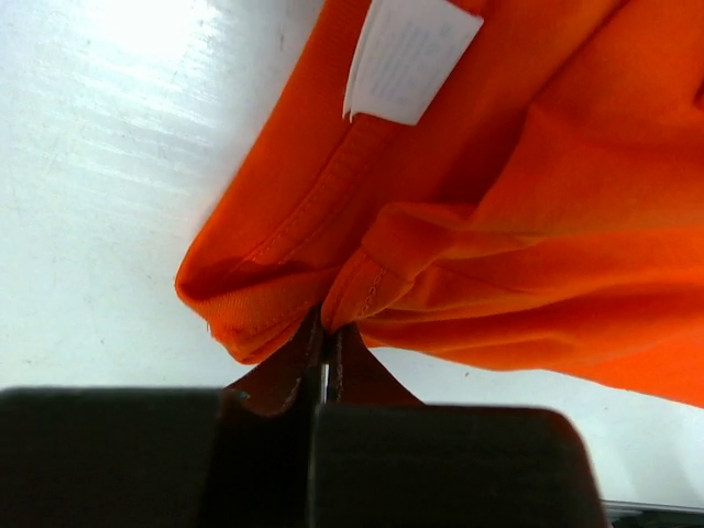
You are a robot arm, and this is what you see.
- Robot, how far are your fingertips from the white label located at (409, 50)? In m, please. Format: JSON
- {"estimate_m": 0.089}
